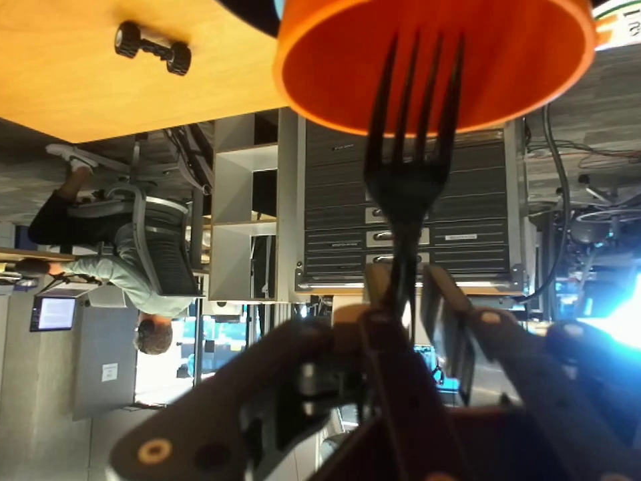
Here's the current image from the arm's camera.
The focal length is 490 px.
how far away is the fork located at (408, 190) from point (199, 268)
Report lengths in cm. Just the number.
262.0
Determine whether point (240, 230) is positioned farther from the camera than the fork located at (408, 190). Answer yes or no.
Yes
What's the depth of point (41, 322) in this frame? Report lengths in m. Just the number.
2.656
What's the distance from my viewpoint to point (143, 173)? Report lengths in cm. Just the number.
260.0
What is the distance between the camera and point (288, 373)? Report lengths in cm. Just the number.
10.5
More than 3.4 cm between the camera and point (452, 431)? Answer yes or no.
Yes
